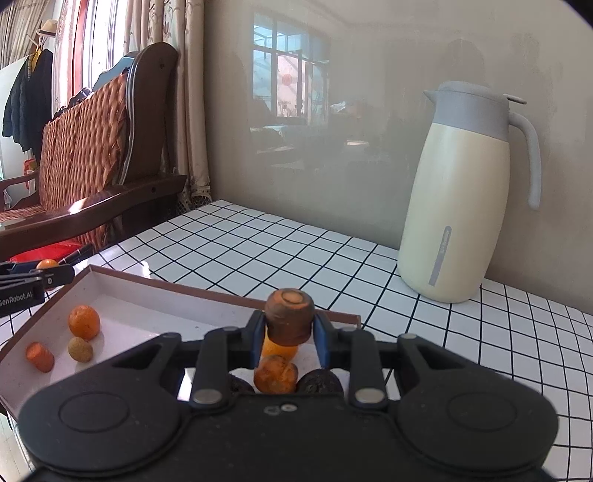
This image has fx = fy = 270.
- Kindly provide the distance between the jug near (456, 207) and pixel (152, 310). (in inches) Roughly is fine. Tell me briefly.
- Around 14in.
- Roughly how far is the white tray near (155, 296) from the stubby carrot chunk near (289, 320) in the actual scene? (in inches) Roughly is fine. Tell me briefly.
- approx 8in
- Give me the range from the camera to the white tray near (155, 296). (in inches) Roughly is fine. Tell me briefly.
- Maybe 11in.
- How much further from the lens than the stubby carrot chunk near (289, 320) is the jug near (456, 207)? (in inches) Roughly is fine. Tell me briefly.
- 5in farther.
- Going by depth from the camera, is pixel (203, 232) the nearer one relative to pixel (207, 326)? (yes/no)
- No.
